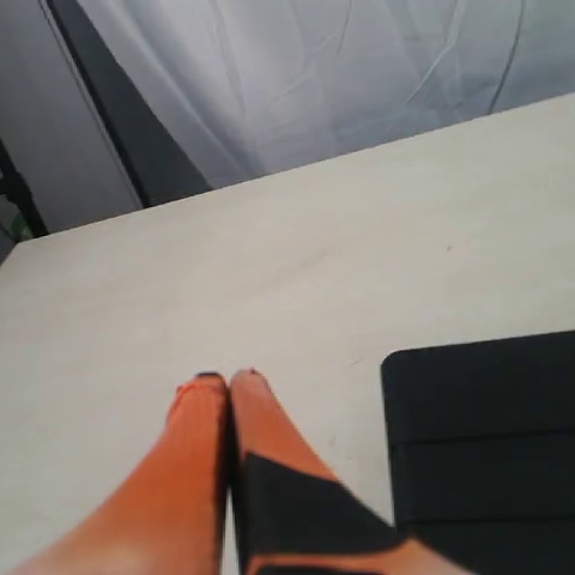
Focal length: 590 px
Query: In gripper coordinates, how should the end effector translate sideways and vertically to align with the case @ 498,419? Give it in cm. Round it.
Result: You'd move 13 cm to the right and 10 cm down.
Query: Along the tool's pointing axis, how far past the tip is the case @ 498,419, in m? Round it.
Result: 0.15 m ahead.
